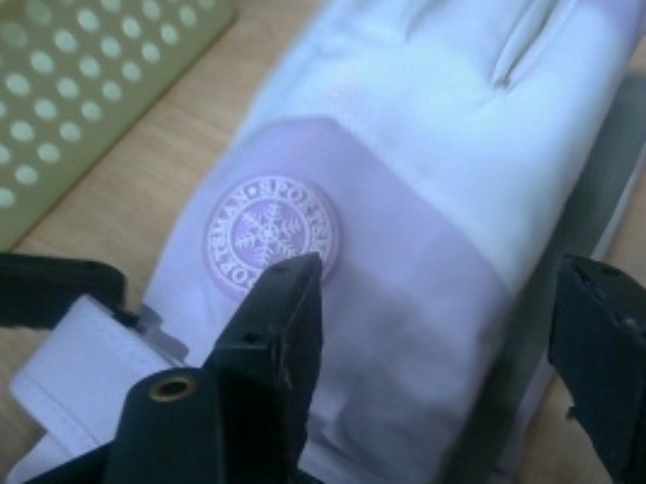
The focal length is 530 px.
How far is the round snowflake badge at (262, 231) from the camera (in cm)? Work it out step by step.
Physical size ≈ 2.5 cm
Edge pixels: (207, 251), (328, 209)
Size in the image = √((328 − 207)² + (251 − 209)²) = 128 px
Depth = focal length × physical size / size in the image = 530 × 2.5 / 128 = 10.4 cm
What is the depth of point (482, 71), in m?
0.107
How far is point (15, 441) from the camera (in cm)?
20.5
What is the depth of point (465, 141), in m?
0.101
